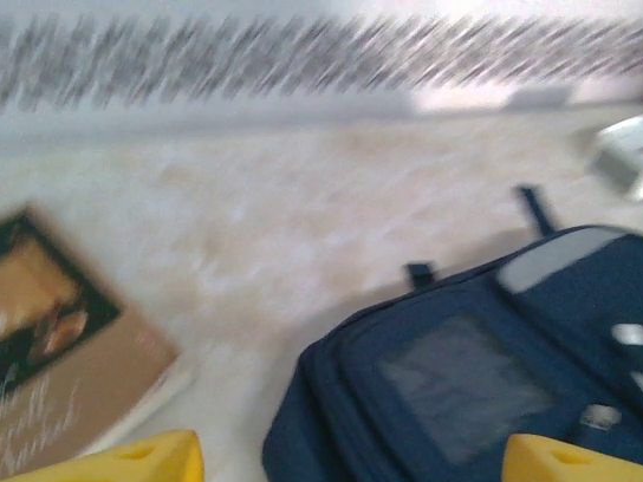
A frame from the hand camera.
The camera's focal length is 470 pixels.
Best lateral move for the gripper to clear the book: right.
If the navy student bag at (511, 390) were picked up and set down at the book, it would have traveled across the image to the left.
